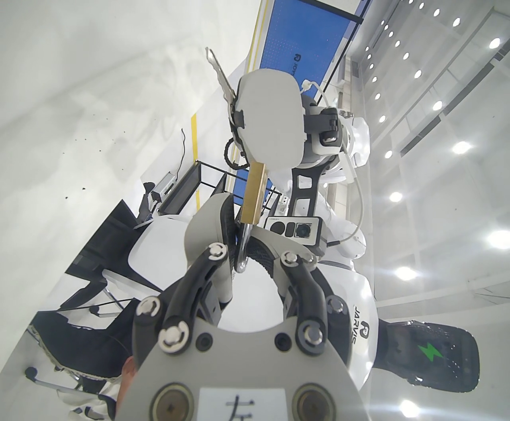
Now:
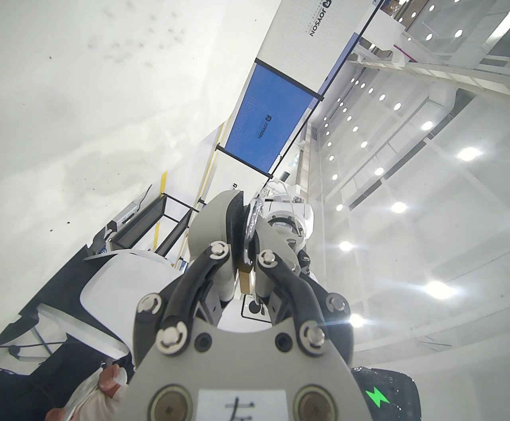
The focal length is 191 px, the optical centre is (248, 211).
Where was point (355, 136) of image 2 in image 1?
[406, 65]
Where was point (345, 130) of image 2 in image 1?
[393, 59]
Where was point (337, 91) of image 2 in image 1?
[379, 11]
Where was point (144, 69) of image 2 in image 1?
out of view
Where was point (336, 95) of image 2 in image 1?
[378, 16]
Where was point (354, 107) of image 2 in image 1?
[403, 29]
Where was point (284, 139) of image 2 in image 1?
[317, 82]
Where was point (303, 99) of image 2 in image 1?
[338, 25]
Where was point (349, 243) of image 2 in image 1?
[400, 194]
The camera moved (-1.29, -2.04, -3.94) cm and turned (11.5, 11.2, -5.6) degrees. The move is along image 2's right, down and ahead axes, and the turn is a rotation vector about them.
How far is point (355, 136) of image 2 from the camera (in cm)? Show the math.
Same point in image 1: (406, 65)
Lens distortion: too large to triangulate
Depth by eye ≈ 1056.7 cm
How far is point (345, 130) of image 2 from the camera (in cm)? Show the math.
Same point in image 1: (393, 59)
Lens distortion: too large to triangulate
Depth by eye ≈ 1118.0 cm
